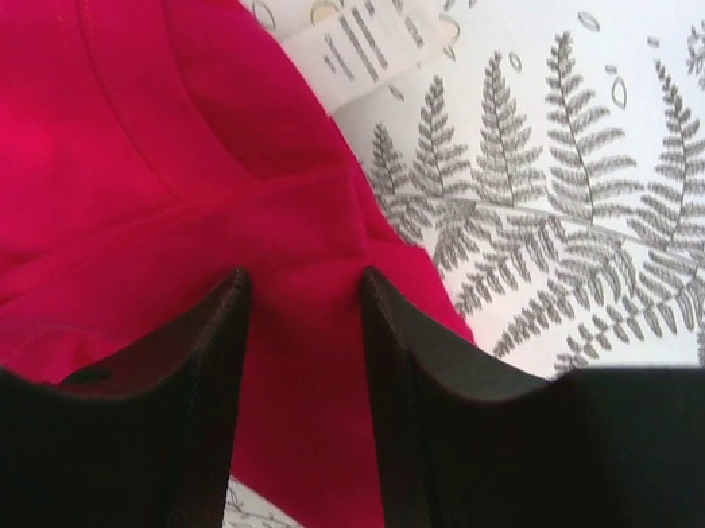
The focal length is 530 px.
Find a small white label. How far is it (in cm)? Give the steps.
Location: (387, 33)
Endpoints: (347, 5), (389, 80)
Size in the image = sqrt((389 - 347)^2 + (80 - 5)^2) = 86 px
Real size: about 2.4 cm
Distance from the camera = focal length * real size / size in the image = 530 * 2.4 / 86 = 14.8 cm
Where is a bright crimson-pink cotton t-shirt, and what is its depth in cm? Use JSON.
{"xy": [100, 140], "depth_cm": 14.5}
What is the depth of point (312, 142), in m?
0.14
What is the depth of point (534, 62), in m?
0.15
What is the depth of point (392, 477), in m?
0.09
